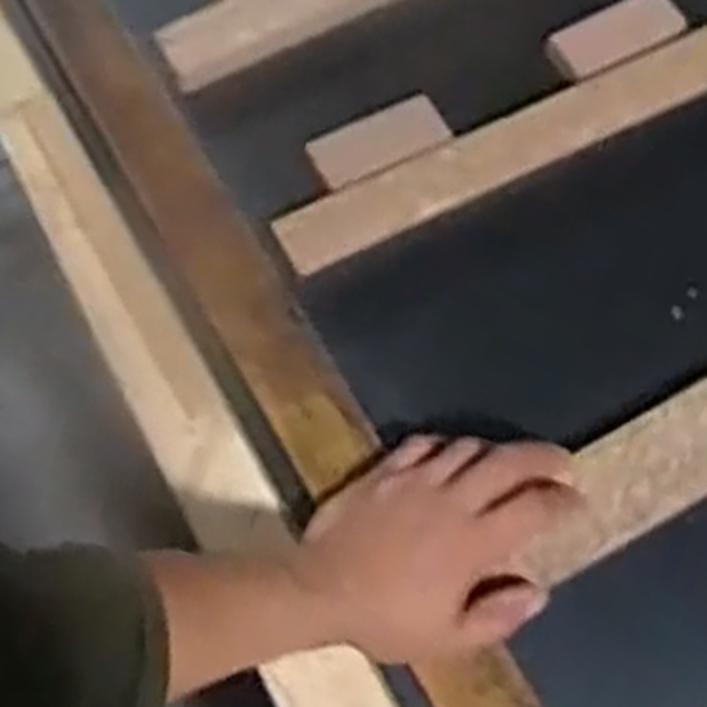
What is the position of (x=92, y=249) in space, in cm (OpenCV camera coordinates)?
(-15.3, -6.1, 74.5)

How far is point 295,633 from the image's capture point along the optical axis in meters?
0.598

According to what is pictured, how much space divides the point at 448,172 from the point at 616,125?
0.341ft

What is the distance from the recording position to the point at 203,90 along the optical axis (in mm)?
771

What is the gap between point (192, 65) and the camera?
0.774 m

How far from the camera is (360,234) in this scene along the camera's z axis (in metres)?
0.736

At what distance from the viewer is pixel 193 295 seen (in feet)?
2.353

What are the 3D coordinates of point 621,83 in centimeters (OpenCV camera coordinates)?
(16.0, -16.3, 78.2)

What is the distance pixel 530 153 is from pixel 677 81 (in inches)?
4.05

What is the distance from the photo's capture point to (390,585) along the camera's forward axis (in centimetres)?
62.5

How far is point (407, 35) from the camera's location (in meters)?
0.795

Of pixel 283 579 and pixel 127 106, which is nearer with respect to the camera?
pixel 283 579

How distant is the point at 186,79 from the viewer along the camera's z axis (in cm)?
77.1

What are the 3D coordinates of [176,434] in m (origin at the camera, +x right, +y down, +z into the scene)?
(-0.098, 0.045, 0.713)

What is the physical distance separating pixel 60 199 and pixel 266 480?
217mm

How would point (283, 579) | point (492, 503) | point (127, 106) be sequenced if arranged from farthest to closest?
point (127, 106) > point (492, 503) > point (283, 579)

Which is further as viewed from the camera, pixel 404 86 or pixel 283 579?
pixel 404 86

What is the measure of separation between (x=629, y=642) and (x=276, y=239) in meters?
0.282

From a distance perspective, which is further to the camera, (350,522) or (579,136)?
(579,136)

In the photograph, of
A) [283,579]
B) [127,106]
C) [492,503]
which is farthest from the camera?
[127,106]

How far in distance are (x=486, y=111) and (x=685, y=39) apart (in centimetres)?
13.3

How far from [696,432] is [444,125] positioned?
228mm

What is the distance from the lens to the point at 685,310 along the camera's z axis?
75.7cm
